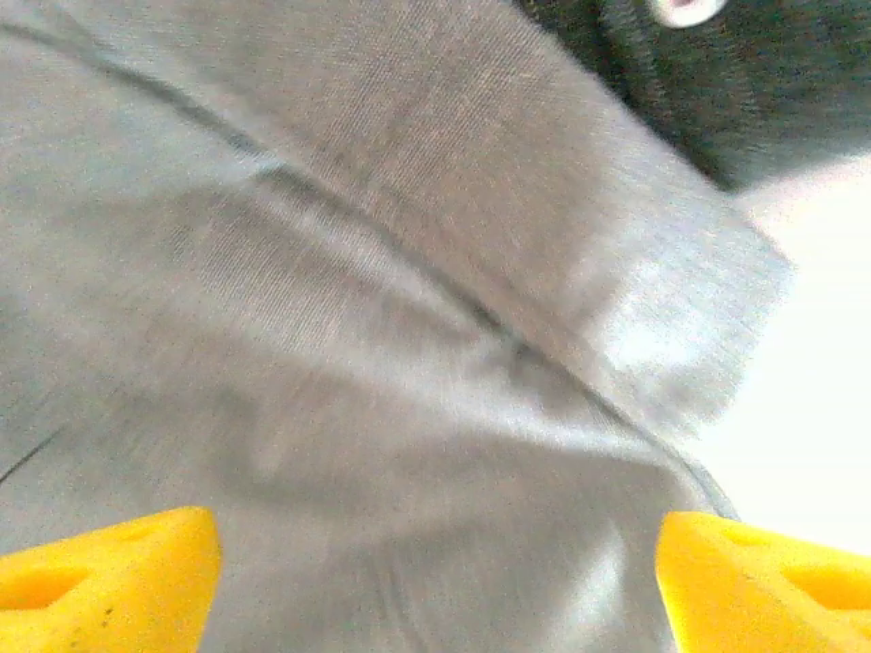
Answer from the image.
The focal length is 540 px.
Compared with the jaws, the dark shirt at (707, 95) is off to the right.
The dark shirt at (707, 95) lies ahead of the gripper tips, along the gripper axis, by 32 mm.
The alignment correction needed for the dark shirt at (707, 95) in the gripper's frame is 47 mm to the right and 70 mm up.
